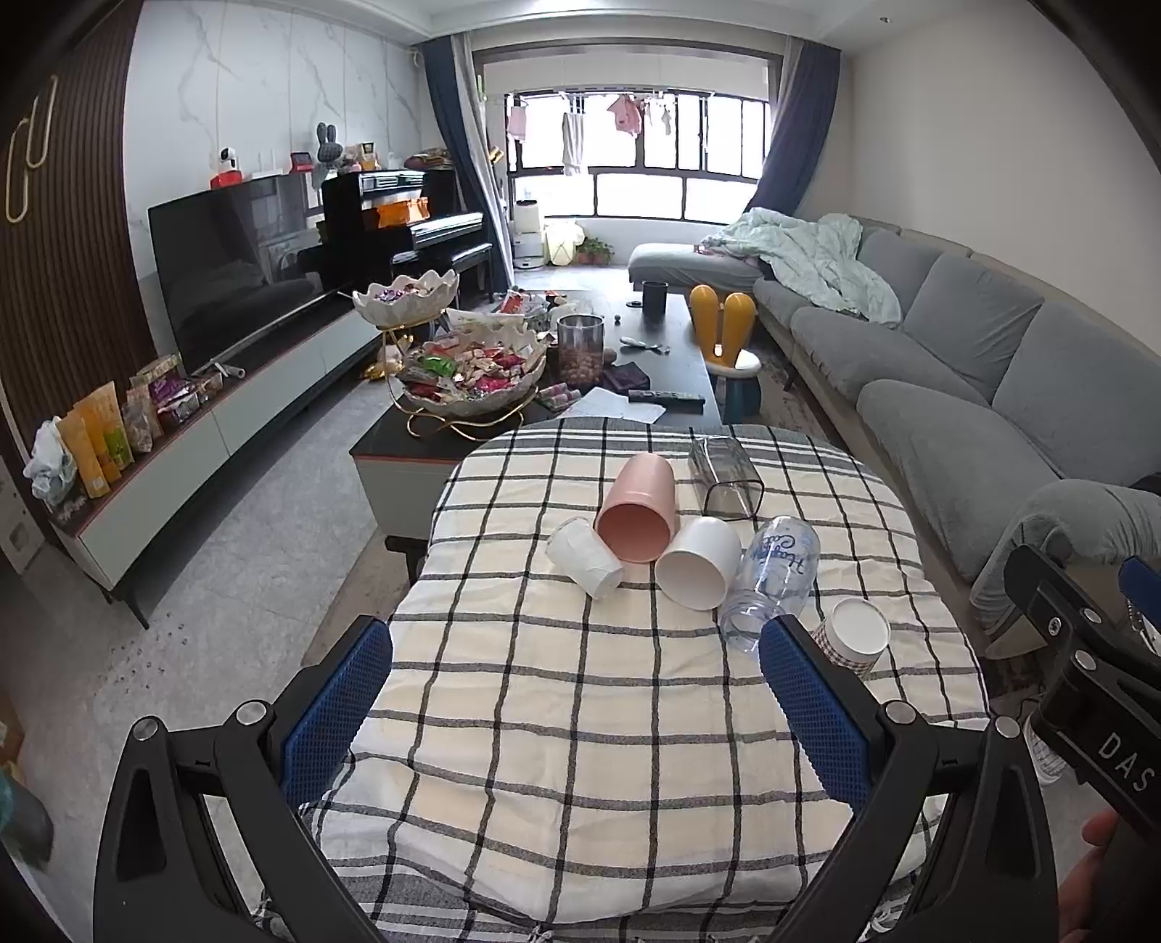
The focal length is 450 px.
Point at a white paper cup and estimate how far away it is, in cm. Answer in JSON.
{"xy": [695, 571], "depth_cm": 36.3}
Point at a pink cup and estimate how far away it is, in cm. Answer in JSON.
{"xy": [638, 512], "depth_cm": 40.8}
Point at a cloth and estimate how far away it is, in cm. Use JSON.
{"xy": [812, 260], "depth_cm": 187.9}
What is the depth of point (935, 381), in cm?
106.8
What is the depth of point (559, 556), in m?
0.401
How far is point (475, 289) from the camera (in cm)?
306.5
